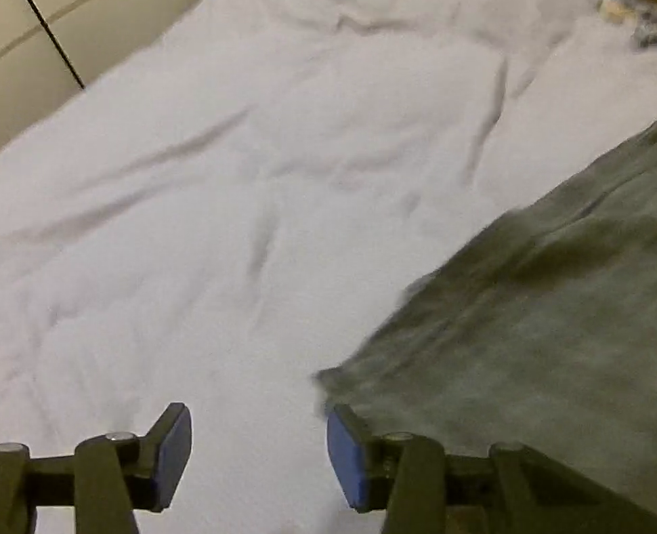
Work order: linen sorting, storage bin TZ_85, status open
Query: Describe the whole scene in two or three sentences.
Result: A creased white sheet covers most of the view, and a greyish-green cloth lies across its right side. Two dark gripper fingers with bluish pads reach in from the bottom edge. A pale surface with a dark line shows in the top left corner, and a small, unclear object is partly visible at the top right.
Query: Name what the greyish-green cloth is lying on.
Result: A wrinkled white sheet
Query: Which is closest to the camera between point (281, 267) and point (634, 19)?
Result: point (281, 267)
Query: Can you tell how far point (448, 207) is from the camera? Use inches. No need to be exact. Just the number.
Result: 14
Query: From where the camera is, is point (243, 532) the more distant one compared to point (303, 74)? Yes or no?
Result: No
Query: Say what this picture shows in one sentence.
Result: A two-fingered gripper is held open above a wrinkled white sheet, with a greyish-green piece of cloth on the right.
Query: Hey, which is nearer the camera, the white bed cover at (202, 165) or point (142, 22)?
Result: white bed cover at (202, 165)
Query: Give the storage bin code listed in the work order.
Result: TZ_85
